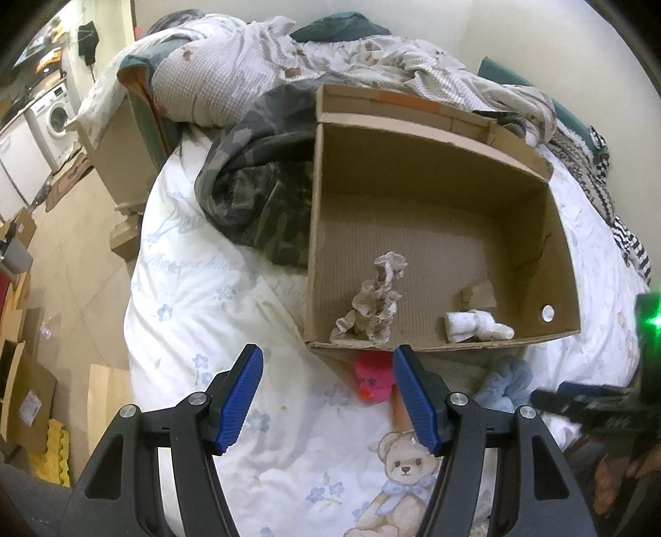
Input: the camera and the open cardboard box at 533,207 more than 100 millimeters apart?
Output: yes
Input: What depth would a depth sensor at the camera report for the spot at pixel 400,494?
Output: 160 millimeters
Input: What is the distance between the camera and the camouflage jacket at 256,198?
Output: 252 millimeters
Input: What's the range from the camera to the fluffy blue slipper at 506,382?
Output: 191 millimeters
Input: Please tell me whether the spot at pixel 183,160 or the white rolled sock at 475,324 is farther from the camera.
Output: the spot at pixel 183,160
